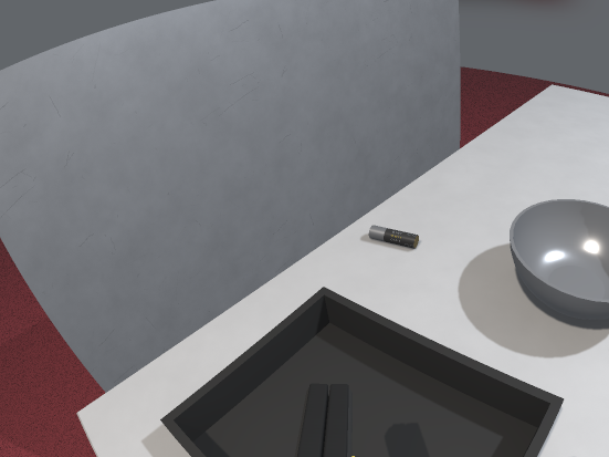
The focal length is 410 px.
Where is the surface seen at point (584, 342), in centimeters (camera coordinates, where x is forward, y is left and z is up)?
(25.5, -21.5, -9.2)

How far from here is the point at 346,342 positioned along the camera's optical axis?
12.10 inches

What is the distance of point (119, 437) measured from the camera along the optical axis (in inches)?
10.29

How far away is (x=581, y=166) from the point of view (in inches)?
18.54

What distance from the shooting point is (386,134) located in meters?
0.869

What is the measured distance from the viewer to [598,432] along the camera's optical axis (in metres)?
0.194

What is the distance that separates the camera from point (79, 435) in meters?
1.244

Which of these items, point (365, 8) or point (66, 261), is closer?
point (66, 261)

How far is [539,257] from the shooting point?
33.0 centimetres

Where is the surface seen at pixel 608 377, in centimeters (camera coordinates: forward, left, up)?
(22.3, -21.8, -11.2)

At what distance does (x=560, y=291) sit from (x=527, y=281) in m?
0.035

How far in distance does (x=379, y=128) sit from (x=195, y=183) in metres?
0.435

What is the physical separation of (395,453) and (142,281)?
1.575 feet

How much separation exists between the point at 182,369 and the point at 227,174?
0.379 meters

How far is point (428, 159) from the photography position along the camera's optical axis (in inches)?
40.25
